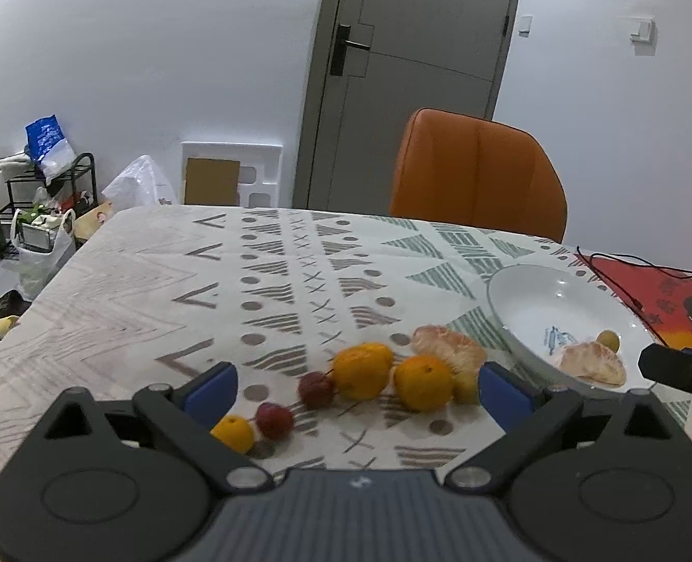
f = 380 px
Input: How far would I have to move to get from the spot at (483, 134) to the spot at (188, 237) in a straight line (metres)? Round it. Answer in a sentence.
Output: The vector from the spot at (483, 134) to the spot at (188, 237) has a length of 0.70 metres.
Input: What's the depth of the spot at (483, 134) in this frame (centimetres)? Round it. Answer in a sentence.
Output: The camera sees the spot at (483, 134) at a depth of 80 centimetres.
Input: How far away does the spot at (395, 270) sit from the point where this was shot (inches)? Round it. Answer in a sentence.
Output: The spot at (395, 270) appears at a camera distance of 16 inches.
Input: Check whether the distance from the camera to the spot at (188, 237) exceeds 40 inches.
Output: No
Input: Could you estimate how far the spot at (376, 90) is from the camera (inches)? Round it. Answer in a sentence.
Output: The distance from the camera to the spot at (376, 90) is 60 inches.
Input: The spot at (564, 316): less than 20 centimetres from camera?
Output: No
